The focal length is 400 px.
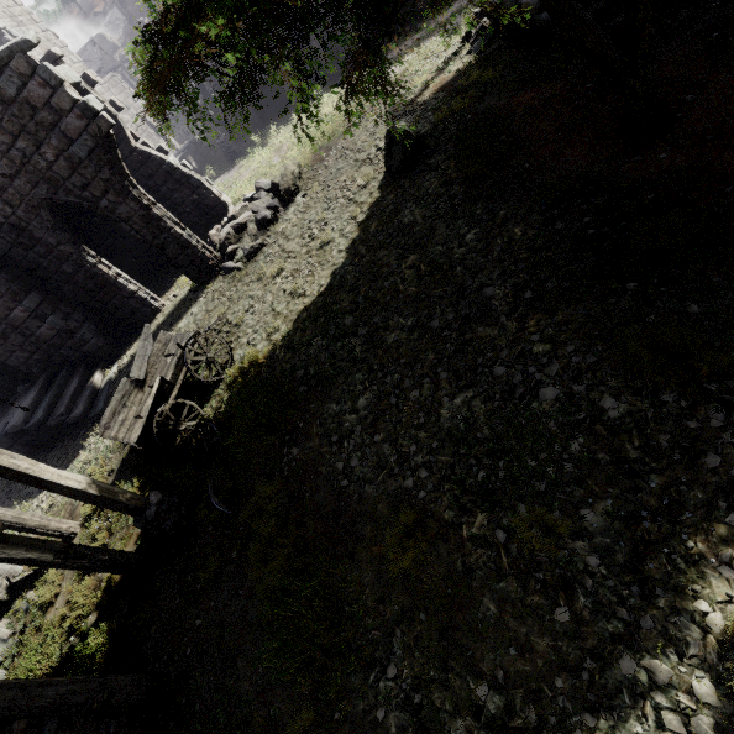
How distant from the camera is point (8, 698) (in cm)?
502

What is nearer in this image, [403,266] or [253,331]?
[403,266]

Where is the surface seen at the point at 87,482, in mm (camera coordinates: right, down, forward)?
(-4898, 2023, 6901)

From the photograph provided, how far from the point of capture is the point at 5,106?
31.7 feet

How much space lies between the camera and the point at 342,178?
41.1ft

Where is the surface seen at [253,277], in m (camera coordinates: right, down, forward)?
(-3.42, -2.71, 11.96)

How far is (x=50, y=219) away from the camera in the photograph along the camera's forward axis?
455 inches

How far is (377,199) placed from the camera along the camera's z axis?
34.9 feet

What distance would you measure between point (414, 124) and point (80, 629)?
592 inches

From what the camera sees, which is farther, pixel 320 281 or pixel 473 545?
pixel 320 281

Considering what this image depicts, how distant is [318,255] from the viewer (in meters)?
10.7

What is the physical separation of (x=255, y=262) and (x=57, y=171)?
18.3ft

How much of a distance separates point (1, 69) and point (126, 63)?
55.4 meters

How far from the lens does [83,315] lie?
13664mm

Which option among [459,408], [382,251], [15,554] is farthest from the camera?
[382,251]

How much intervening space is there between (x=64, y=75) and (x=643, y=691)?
15853 millimetres

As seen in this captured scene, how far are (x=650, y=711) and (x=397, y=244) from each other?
326 inches

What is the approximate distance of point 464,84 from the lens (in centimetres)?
1163

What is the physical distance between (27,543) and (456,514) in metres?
7.06

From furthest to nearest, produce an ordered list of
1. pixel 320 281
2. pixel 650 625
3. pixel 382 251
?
pixel 320 281 → pixel 382 251 → pixel 650 625

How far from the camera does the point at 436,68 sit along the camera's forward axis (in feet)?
44.6

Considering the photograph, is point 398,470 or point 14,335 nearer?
point 398,470

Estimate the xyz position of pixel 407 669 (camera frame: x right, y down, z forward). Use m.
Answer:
(0.45, 3.41, 4.46)
